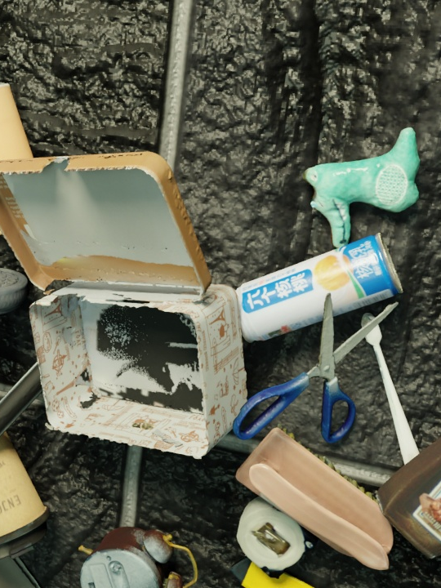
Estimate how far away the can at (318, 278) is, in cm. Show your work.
Edges: (240, 314), (392, 262)
Real size across the line of sight: about 13.7 cm
Size in pixels = sqrt((392 - 240)^2 + (314 - 262)^2) = 161 px
Focal length: about 750 px
Depth = focal length * real size / size in pixels = 750 * 13.7 / 161 = 63.8 cm
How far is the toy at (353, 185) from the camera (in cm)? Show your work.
Edges: (311, 205), (419, 159)
Real size across the line of sight: about 9.7 cm
Size in pixels = sqrt((419 - 311)^2 + (205 - 159)^2) = 117 px
Depth = focal length * real size / size in pixels = 750 * 9.7 / 117 = 62.2 cm
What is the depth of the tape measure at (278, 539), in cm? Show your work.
Edges: (244, 508), (301, 557)
Real size across the line of sight: about 7.2 cm
Size in pixels = sqrt((301 - 244)^2 + (557 - 508)^2) = 75 px
Depth = focal length * real size / size in pixels = 750 * 7.2 / 75 = 72.0 cm
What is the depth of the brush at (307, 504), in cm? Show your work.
Edges: (245, 459), (388, 568)
Real size across the line of sight: about 16.0 cm
Size in pixels = sqrt((388 - 245)^2 + (568 - 459)^2) = 180 px
Depth = focal length * real size / size in pixels = 750 * 16.0 / 180 = 66.7 cm
